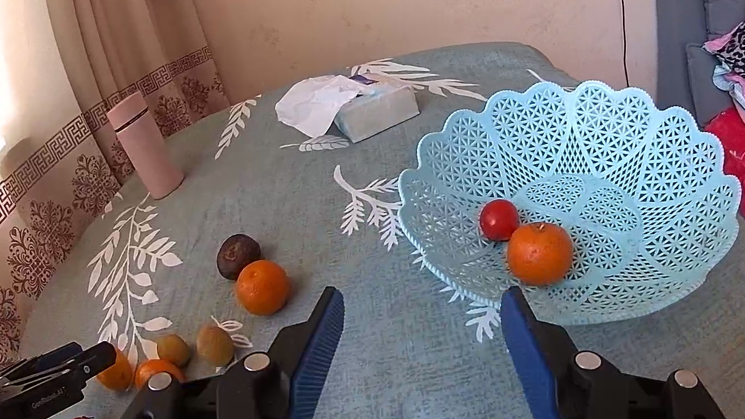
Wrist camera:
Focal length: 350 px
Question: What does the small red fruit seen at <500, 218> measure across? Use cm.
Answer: 2.5 centimeters.

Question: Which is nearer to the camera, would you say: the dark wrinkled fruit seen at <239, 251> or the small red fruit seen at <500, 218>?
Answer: The small red fruit.

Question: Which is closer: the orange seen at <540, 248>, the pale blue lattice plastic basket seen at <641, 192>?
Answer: The orange.

